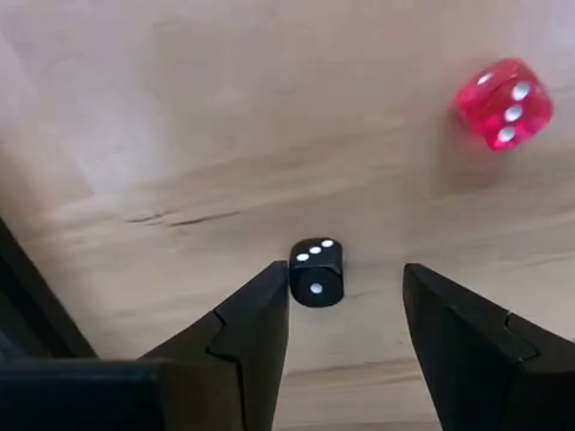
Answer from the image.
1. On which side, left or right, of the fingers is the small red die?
right
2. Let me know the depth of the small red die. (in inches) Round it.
3 in
